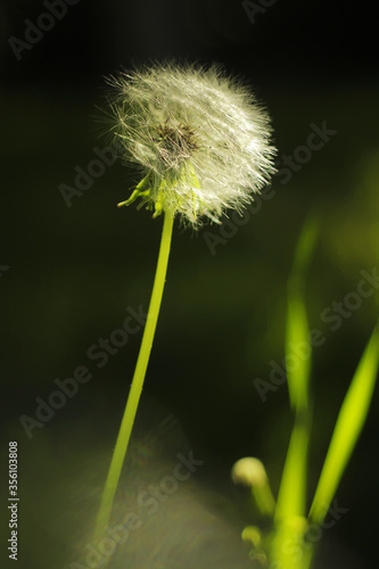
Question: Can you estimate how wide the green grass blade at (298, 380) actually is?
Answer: 0.6 centimeters.

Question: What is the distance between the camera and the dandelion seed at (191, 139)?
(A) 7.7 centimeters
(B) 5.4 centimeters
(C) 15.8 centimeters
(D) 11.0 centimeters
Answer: C

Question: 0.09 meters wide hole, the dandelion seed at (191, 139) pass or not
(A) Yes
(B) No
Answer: A

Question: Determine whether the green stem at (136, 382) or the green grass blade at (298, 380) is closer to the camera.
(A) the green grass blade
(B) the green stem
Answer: B

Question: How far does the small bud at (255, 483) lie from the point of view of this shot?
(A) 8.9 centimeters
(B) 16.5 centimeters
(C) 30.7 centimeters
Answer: B

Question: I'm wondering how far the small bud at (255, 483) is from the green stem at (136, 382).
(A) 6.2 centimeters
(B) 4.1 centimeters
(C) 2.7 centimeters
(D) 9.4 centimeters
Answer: B

